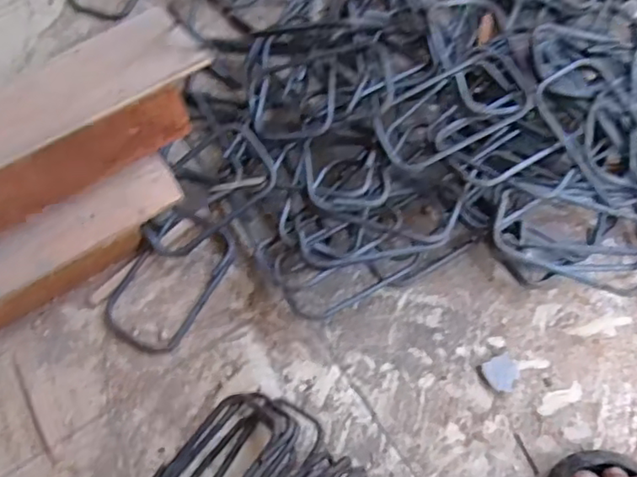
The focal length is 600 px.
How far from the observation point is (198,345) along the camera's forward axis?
1.941ft

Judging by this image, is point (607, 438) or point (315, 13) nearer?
point (607, 438)

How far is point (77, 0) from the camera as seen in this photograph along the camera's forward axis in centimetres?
73.4

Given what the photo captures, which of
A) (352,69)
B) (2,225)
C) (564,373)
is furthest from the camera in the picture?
(352,69)

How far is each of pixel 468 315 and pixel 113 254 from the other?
0.362m

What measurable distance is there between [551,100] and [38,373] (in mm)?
574

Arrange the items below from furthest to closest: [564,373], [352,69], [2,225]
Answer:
[352,69] > [564,373] > [2,225]

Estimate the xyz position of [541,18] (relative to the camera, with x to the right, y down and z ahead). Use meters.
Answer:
(0.246, -0.243, 0.705)

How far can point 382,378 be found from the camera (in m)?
0.586

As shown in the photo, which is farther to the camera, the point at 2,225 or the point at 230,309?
the point at 230,309

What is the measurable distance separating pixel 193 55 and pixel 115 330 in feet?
0.901

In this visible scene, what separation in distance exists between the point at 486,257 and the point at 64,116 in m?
0.448

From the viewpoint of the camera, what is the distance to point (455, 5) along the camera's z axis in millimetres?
678

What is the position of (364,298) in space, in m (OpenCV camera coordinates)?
(0.046, 0.061, 0.615)

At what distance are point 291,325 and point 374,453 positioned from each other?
0.145 meters

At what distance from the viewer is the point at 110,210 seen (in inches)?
22.31

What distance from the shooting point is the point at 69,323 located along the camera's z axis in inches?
23.43

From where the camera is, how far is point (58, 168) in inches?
20.79

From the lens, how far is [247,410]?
56.6 centimetres

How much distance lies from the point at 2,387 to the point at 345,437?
0.341 m

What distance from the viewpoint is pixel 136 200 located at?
574 millimetres

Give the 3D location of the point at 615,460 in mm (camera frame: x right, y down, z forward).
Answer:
(260, 196, 539)

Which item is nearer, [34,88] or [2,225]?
[2,225]
